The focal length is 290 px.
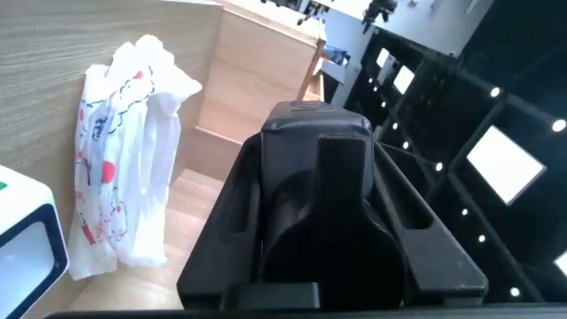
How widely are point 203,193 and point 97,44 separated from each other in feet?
1.761

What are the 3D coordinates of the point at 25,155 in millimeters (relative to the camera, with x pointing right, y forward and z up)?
(-250, 277, 3)

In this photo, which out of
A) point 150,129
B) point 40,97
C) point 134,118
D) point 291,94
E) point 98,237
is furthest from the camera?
point 291,94

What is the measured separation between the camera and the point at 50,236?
0.860 ft

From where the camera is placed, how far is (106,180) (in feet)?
1.135

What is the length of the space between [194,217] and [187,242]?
0.081 meters

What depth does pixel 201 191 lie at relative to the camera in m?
0.810

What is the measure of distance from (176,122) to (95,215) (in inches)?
8.70

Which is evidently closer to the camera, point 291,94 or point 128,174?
point 128,174

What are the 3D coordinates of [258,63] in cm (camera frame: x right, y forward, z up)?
(-6.4, 75.0, 24.8)

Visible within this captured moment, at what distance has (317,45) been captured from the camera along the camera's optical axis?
2.348 feet

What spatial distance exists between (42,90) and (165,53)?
0.558ft

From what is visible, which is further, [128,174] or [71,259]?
[71,259]

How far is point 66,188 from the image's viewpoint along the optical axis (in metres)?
0.361

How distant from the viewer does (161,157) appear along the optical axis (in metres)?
0.540

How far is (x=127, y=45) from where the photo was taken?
35.5 centimetres

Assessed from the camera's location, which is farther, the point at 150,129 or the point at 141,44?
the point at 150,129

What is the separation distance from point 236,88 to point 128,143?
477mm

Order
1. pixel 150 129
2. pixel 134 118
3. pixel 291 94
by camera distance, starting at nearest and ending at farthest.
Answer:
pixel 134 118 → pixel 150 129 → pixel 291 94

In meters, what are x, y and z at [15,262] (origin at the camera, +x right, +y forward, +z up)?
(-0.215, 0.230, -0.083)

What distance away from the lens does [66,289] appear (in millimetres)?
468

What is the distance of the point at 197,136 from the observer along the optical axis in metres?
0.832

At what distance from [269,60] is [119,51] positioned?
44.5 cm
